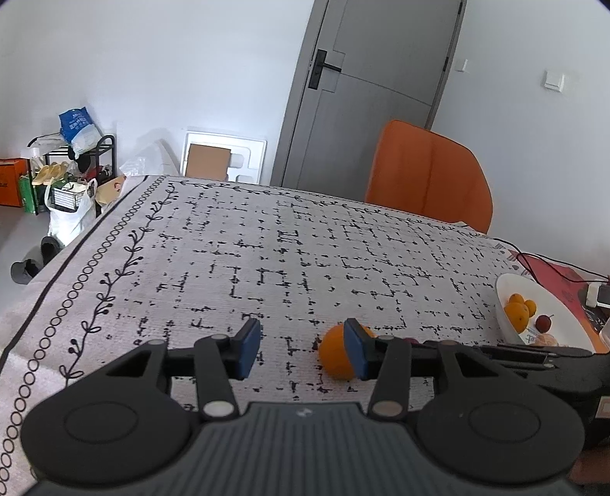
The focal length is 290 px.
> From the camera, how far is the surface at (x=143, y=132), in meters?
about 1.404 m
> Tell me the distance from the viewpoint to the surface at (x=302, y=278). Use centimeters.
about 27.6 cm
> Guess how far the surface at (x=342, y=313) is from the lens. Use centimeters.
about 24.4 cm
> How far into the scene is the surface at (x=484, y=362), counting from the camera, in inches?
about 2.9 in
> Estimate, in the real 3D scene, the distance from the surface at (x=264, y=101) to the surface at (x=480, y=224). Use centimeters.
about 123.9 cm
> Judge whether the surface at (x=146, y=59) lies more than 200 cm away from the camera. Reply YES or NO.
NO
